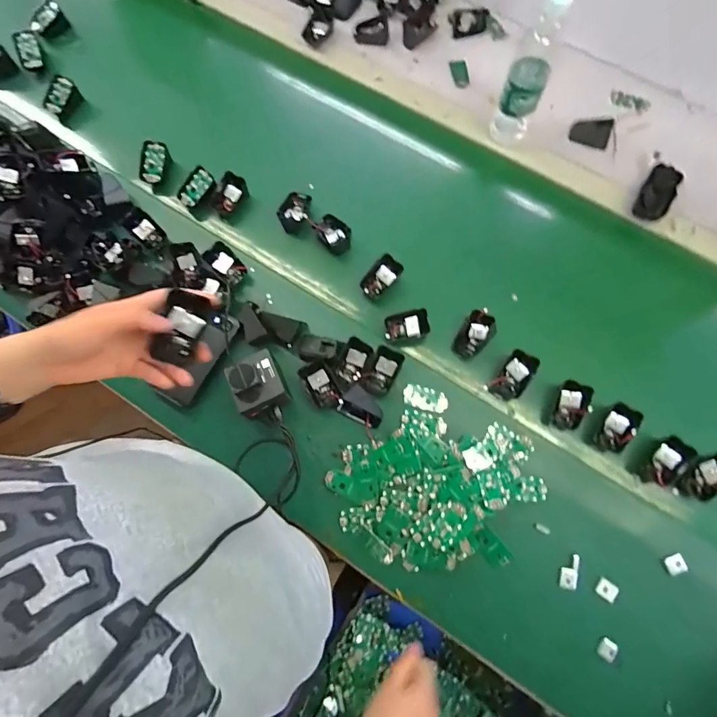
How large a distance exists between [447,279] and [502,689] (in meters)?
0.817

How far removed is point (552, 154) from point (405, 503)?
66.8 centimetres

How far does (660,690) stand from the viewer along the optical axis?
52.9 centimetres

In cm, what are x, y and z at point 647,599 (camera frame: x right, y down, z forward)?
(38.6, 32.3, 56.4)

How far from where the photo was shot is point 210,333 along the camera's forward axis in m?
0.654

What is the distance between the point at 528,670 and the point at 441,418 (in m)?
0.339

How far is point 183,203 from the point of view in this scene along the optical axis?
2.381 feet

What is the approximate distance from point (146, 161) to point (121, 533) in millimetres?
675

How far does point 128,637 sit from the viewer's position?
22.1 cm

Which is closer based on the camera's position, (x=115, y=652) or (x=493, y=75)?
(x=115, y=652)

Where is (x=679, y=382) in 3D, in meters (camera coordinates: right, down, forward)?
(0.675, 0.050, 0.885)

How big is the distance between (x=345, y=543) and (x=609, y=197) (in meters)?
0.716

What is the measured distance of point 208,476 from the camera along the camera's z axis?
0.466 metres

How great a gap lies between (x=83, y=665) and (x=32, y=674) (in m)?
0.020

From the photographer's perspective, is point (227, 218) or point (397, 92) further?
point (397, 92)

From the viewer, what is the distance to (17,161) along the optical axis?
0.693m

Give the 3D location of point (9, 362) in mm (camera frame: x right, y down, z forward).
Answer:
(-292, 4, 353)

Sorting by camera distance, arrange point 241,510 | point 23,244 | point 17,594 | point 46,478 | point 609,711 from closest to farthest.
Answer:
point 17,594 < point 46,478 < point 241,510 < point 609,711 < point 23,244

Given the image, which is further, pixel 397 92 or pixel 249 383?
pixel 397 92

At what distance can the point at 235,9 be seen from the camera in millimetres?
878

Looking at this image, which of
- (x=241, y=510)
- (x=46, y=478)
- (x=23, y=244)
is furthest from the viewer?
(x=23, y=244)

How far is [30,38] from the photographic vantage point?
810 millimetres

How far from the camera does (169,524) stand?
1.102 feet
